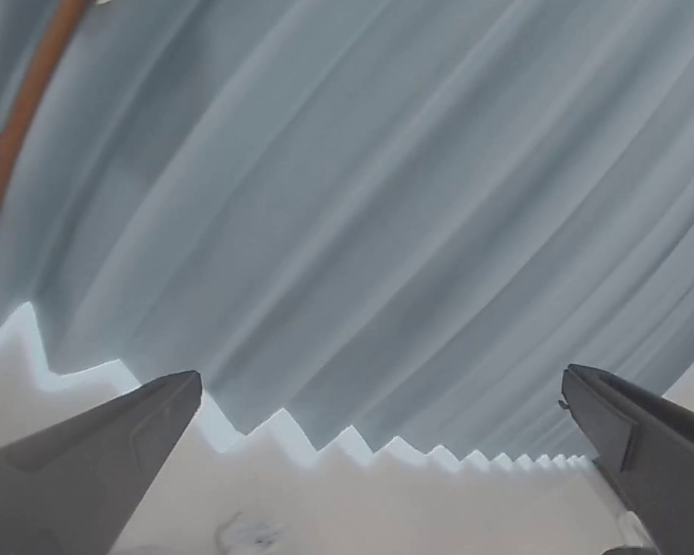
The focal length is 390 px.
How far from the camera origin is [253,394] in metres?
0.768

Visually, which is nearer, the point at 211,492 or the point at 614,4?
the point at 614,4

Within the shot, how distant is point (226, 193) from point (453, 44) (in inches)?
15.29

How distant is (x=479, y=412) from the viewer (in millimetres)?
1117

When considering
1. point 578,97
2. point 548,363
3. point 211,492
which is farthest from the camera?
point 548,363

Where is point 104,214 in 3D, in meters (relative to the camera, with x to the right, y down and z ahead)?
(-0.348, -0.076, 0.504)

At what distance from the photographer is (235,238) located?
57.9 cm

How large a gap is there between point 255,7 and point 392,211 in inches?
14.42

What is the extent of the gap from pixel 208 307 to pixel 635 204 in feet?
2.898

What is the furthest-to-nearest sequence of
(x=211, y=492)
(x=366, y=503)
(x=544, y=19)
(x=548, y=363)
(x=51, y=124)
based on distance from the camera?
(x=548, y=363), (x=366, y=503), (x=211, y=492), (x=544, y=19), (x=51, y=124)

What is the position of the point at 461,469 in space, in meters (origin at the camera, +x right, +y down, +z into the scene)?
(0.371, 0.667, 1.261)

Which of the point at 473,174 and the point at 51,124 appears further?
the point at 473,174

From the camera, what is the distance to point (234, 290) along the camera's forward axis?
0.590m

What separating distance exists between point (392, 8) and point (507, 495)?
1551 mm

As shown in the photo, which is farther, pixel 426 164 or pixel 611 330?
pixel 611 330

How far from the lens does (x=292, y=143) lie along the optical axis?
524 millimetres

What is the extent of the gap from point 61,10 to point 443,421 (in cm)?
119.6

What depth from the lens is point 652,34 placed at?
1.642 ft

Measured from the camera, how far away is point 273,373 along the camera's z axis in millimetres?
744

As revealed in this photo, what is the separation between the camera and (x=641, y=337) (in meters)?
1.189

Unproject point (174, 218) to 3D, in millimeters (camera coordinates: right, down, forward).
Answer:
(-242, -75, 517)

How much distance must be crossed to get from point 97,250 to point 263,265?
24.4 cm

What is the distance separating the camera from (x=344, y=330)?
67.8 cm
